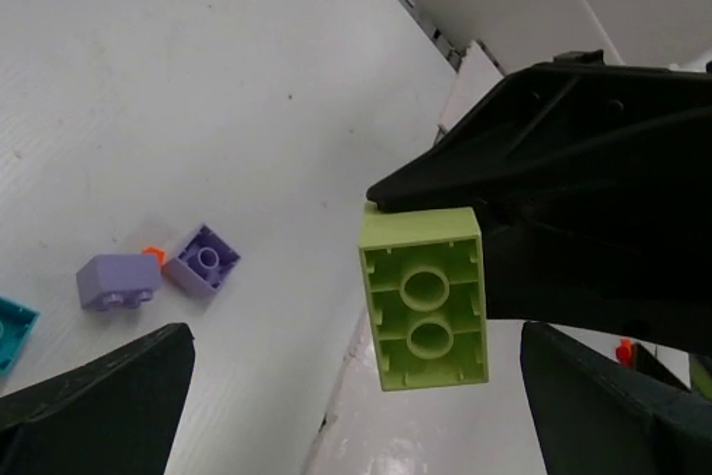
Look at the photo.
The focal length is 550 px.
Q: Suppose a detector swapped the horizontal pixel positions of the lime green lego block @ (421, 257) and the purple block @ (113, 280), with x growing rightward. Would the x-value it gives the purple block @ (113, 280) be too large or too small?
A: too large
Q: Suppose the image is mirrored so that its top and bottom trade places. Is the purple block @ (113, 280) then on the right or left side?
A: left
